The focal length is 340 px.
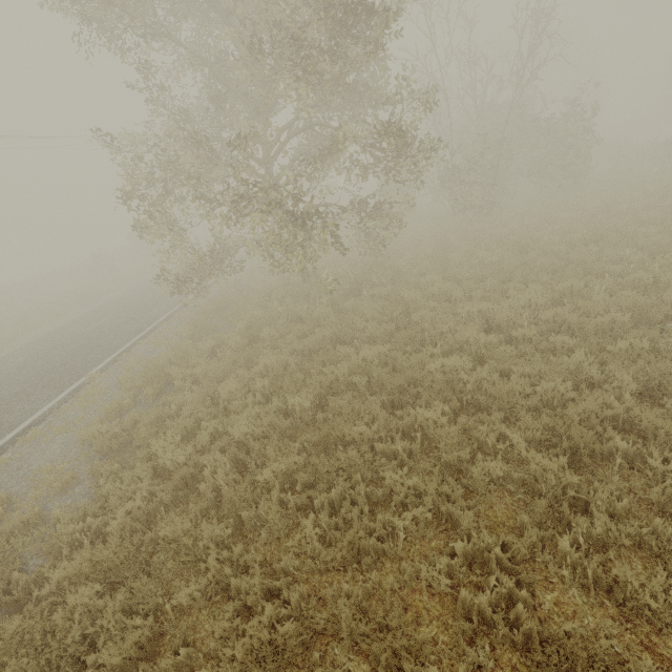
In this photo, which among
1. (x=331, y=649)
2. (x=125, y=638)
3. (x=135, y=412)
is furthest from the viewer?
(x=135, y=412)

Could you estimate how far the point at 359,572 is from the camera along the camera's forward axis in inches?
154

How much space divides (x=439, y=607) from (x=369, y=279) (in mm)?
10226

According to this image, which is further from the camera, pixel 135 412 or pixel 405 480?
pixel 135 412

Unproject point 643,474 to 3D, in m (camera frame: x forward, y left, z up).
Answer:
(4.23, -3.86, -1.74)

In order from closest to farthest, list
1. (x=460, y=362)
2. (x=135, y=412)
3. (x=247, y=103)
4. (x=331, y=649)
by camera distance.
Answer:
(x=331, y=649) → (x=460, y=362) → (x=135, y=412) → (x=247, y=103)

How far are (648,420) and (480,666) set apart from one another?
11.6ft

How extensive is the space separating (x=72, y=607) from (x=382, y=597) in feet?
12.2

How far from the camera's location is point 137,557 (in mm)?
4480

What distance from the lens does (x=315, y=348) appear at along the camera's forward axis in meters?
8.58

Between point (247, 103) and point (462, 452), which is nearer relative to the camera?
point (462, 452)

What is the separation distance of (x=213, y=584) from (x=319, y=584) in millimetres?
1240

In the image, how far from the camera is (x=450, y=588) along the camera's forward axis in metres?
3.58

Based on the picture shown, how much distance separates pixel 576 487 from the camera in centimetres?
394

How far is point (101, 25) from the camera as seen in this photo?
9.68 metres

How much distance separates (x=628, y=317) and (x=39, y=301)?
112 ft

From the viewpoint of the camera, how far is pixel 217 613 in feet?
12.2

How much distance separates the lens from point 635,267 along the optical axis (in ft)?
28.4

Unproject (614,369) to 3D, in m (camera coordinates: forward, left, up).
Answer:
(5.49, -4.55, -0.54)

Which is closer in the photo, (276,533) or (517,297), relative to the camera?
(276,533)

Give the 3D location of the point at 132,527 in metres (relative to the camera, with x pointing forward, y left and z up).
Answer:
(4.87, 2.94, -2.78)

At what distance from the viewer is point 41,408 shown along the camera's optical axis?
8898 millimetres
